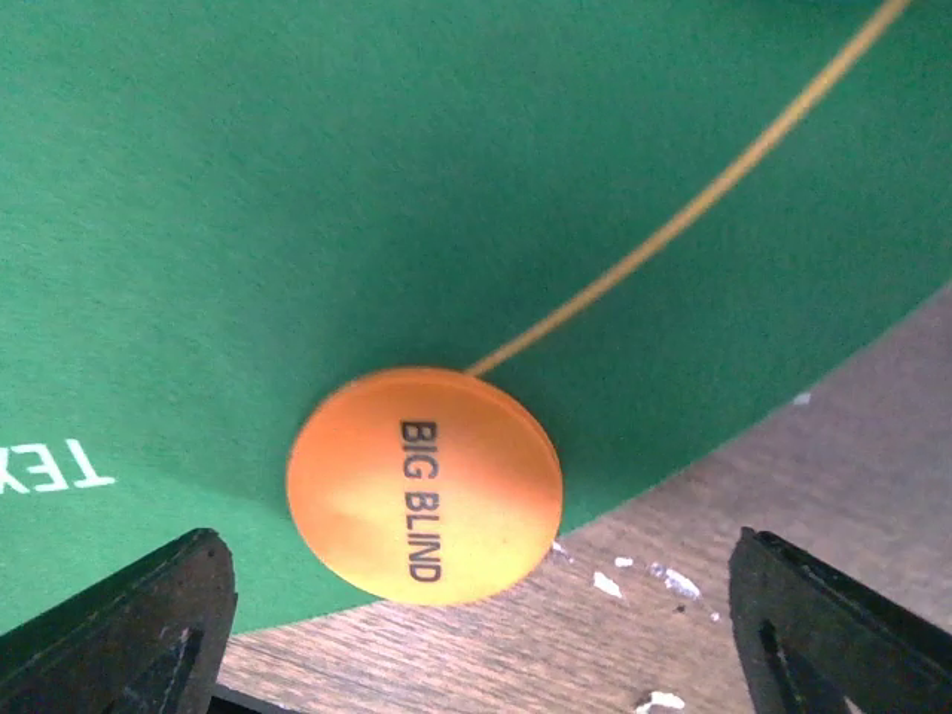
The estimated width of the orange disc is 1.9 inches.
